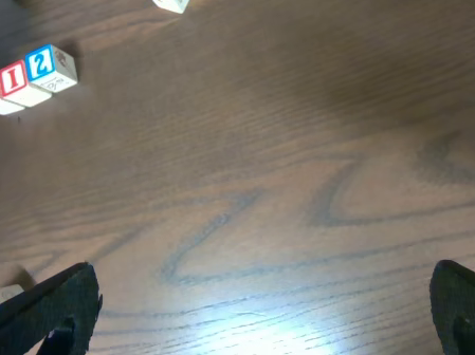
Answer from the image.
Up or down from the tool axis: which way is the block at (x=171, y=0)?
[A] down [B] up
[B] up

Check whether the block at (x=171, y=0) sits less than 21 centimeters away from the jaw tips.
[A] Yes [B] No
[B] No

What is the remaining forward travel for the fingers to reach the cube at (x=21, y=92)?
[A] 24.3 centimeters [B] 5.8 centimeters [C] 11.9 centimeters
[A] 24.3 centimeters

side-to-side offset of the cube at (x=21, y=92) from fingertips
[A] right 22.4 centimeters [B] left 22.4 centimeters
[B] left 22.4 centimeters

